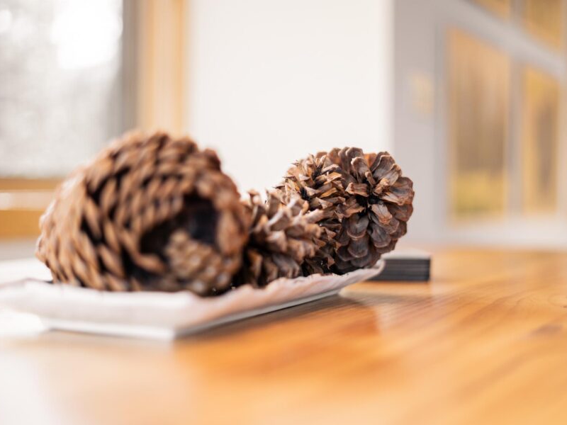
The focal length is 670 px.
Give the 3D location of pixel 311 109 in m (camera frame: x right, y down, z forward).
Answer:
(0.10, -0.38, 2.46)

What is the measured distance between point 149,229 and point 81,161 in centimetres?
204

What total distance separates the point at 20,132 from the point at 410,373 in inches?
81.0

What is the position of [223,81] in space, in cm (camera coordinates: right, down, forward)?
(-23, -51, 263)

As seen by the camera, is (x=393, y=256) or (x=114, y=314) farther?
(x=393, y=256)

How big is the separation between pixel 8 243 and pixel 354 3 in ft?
4.58

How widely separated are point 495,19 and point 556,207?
171 cm

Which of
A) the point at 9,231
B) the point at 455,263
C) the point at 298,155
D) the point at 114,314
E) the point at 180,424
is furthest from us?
the point at 298,155

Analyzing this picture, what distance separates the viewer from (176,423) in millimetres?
259

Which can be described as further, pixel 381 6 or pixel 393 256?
pixel 381 6

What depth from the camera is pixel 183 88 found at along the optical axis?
271cm

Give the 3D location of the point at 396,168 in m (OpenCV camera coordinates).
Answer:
(0.10, -0.04, 0.58)

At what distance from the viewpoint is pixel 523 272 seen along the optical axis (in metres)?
0.89

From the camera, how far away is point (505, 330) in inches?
17.9

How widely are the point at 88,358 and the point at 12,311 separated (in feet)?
0.60

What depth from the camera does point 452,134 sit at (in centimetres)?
274

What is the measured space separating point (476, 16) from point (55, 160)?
6.16 ft

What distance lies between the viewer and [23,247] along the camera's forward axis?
2.11m

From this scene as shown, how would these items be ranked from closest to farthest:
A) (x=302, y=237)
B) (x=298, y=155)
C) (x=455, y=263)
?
1. (x=302, y=237)
2. (x=455, y=263)
3. (x=298, y=155)

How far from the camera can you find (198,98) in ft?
8.81

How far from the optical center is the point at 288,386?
31cm

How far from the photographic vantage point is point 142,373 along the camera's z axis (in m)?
0.33

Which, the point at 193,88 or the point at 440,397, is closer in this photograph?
the point at 440,397
